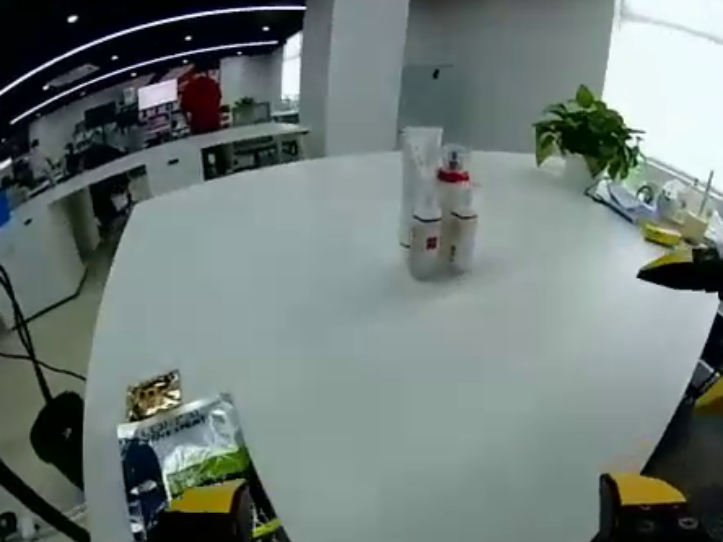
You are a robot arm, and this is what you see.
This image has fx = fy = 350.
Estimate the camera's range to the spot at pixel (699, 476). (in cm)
About 13 cm
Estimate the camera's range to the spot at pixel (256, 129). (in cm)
About 272 cm
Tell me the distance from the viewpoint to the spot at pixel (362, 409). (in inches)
About 10 in
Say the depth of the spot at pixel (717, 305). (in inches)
About 15 in
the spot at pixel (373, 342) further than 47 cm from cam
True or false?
False
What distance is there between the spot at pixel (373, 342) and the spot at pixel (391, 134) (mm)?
About 3034 mm
